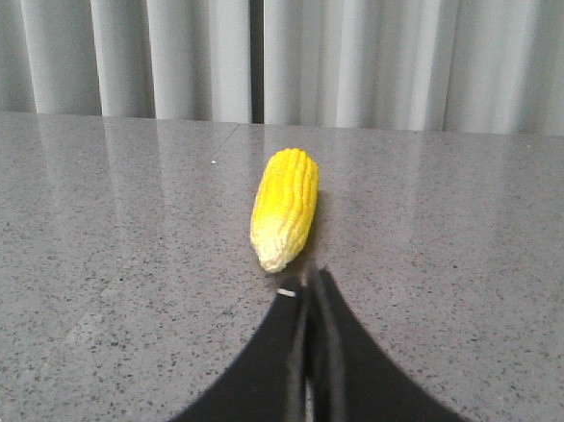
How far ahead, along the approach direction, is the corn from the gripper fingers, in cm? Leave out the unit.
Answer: 21.2
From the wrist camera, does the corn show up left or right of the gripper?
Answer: left
